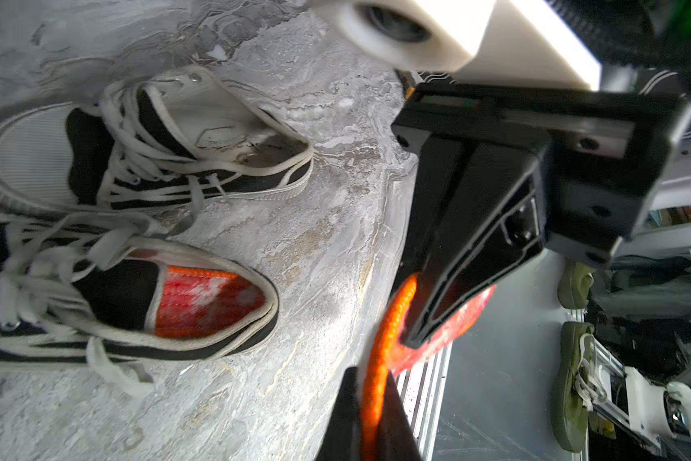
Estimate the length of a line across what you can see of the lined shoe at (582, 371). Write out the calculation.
Real size ≈ 25.8 cm
Edges: (570, 451), (590, 324)
Size in pixels = √((590 − 570)² + (451 − 324)²) = 129 px
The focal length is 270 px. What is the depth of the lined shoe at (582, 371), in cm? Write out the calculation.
Distance = focal length × real size ÷ size in pixels = 270 × 25.8 ÷ 129 = 54.0 cm
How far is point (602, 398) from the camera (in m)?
0.569
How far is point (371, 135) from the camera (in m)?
0.442
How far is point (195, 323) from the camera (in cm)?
23.1
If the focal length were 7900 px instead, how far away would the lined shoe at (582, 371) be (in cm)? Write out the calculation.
Distance = focal length × real size ÷ size in pixels = 7900 × 25.8 ÷ 129 = 1580.0 cm
